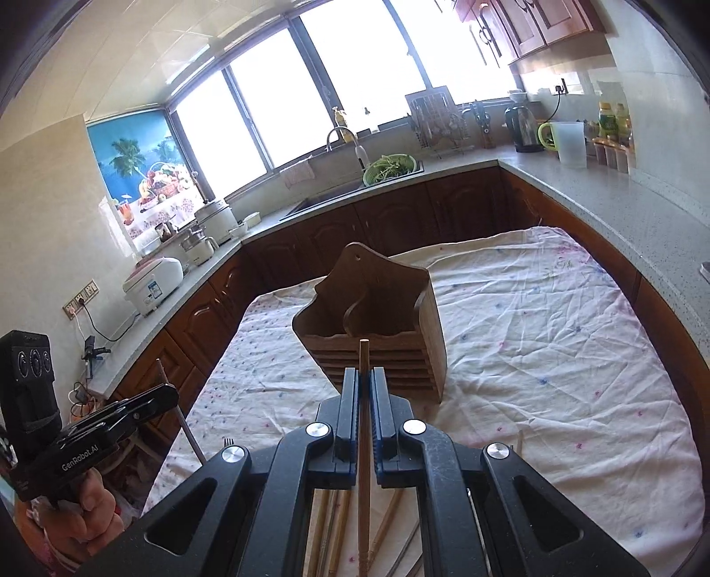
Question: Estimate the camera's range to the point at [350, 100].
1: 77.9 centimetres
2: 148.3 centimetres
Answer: 2

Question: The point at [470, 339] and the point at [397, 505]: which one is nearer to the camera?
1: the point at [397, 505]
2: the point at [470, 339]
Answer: 1

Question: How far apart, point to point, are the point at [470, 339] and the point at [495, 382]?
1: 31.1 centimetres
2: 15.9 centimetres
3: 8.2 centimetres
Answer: 3

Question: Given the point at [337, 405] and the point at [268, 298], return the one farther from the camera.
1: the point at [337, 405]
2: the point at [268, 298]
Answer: 2

